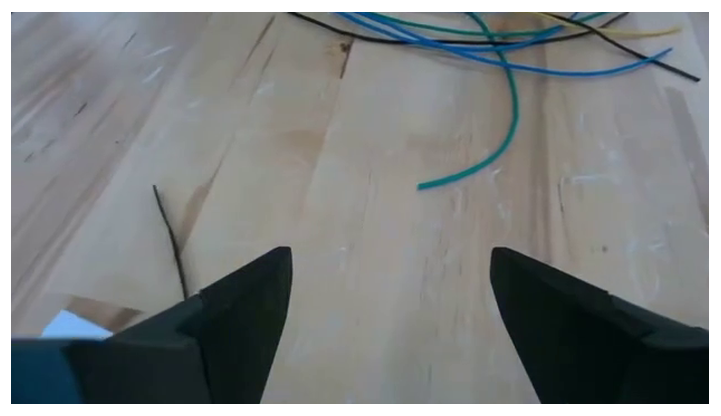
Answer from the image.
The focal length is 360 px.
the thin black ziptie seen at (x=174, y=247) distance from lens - 15.3 centimeters
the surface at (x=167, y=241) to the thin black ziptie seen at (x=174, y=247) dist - 0.4 centimeters
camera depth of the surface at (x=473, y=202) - 18.6 centimeters
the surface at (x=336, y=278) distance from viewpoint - 15.8 centimeters
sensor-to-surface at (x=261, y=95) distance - 19.7 centimeters
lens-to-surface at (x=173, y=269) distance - 14.9 centimeters
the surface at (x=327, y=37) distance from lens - 22.5 centimeters
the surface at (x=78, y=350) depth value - 3.5 centimeters
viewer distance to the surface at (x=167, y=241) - 15.4 centimeters
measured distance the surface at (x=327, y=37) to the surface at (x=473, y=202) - 13.6 centimeters
